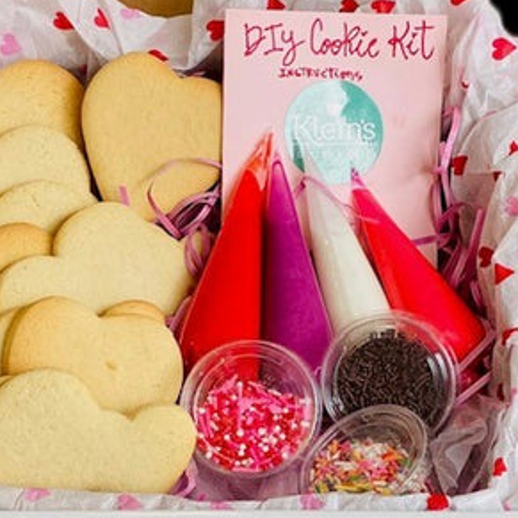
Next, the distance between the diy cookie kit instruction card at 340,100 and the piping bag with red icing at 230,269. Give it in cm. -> 11.3
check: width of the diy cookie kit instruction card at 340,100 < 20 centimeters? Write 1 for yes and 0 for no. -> 1
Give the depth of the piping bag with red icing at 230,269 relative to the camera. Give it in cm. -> 91.5
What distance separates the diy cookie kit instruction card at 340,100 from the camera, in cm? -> 95.9
